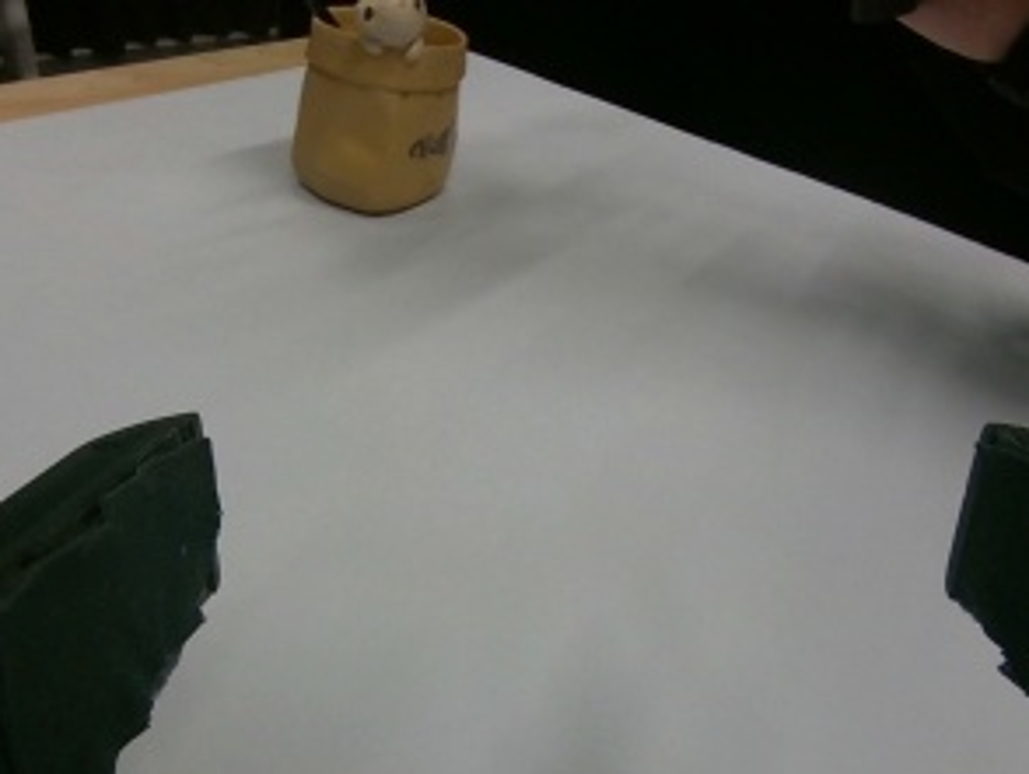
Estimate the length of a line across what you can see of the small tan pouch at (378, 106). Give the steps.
True size ≈ 7.3 cm
Edges: (364, 212), (387, 49)
Apparent size = √((387 - 364)² + (212 - 49)²) = 165 px
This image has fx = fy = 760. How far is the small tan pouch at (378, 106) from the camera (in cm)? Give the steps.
Depth = focal length · true size / apparent size = 760 · 7.3 / 165 = 33.6 cm
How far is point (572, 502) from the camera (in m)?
0.247
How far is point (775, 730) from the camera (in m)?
0.197
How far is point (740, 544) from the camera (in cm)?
24.7
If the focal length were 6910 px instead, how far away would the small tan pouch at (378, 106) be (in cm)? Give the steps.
Depth = focal length · true size / apparent size = 6910 · 7.3 / 165 = 305.7 cm
